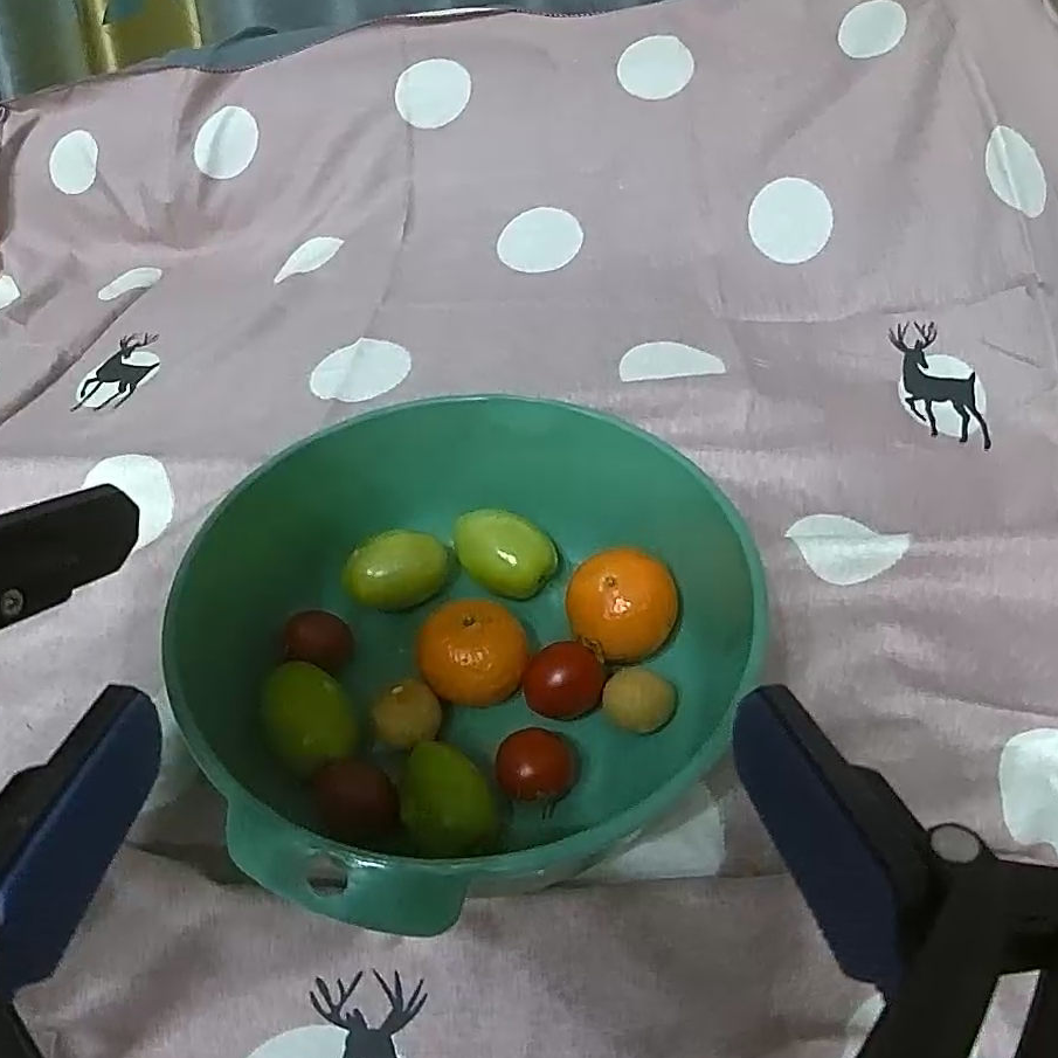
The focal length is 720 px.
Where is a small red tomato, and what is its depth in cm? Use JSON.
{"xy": [565, 675], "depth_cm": 26.0}
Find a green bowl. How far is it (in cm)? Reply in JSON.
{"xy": [583, 474], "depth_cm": 30.4}
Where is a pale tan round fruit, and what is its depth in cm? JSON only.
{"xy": [636, 696], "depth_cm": 25.5}
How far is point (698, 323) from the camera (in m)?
0.472
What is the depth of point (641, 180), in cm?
53.0
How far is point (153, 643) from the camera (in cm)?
30.8
